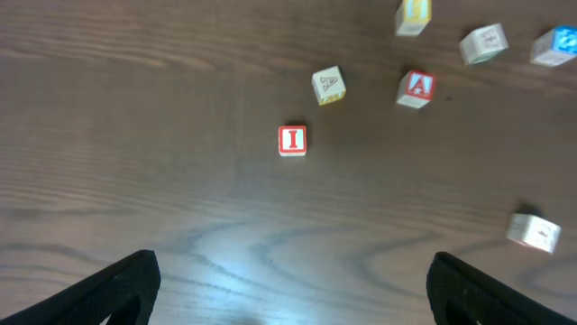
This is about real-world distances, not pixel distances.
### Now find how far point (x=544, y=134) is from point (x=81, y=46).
584 mm.

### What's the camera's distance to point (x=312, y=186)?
347 mm.

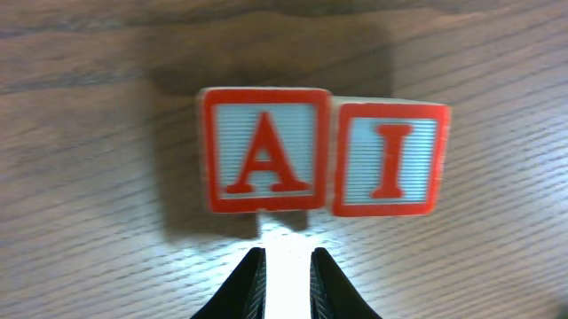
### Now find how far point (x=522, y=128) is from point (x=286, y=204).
101 mm.

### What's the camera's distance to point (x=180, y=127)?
93 mm.

